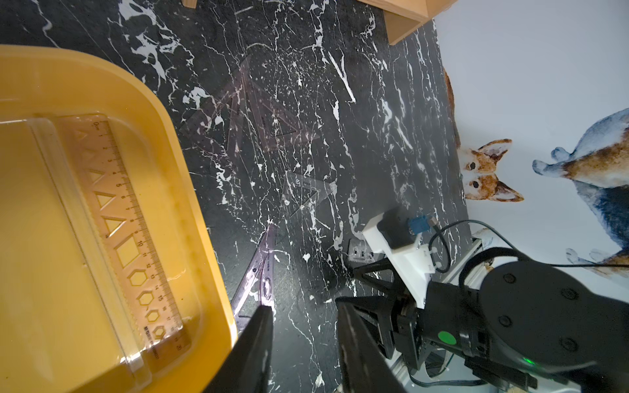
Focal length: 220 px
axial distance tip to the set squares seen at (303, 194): 19.8 cm
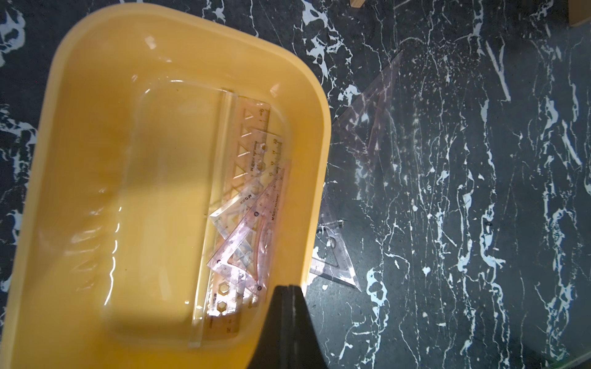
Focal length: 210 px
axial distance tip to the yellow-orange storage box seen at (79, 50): 6.9 cm
